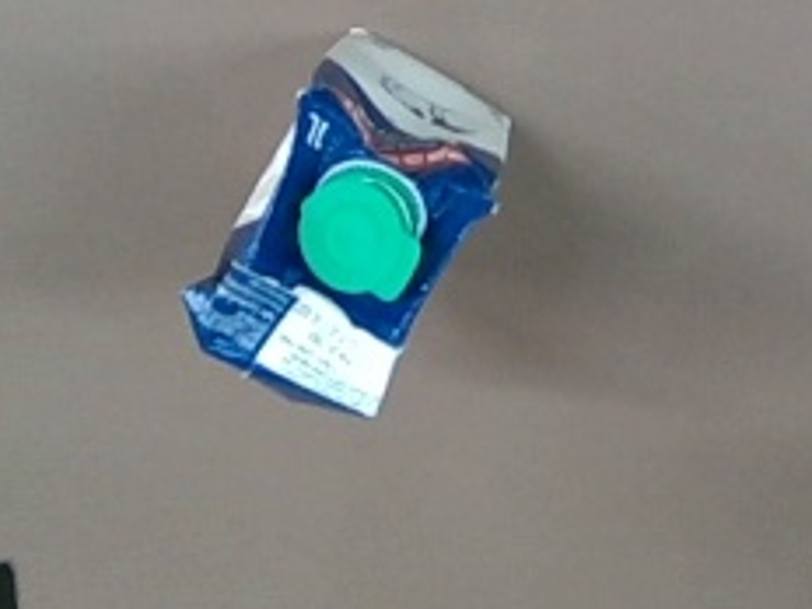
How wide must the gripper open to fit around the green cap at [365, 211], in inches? 1.3 inches.
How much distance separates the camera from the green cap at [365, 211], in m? 0.358 metres.
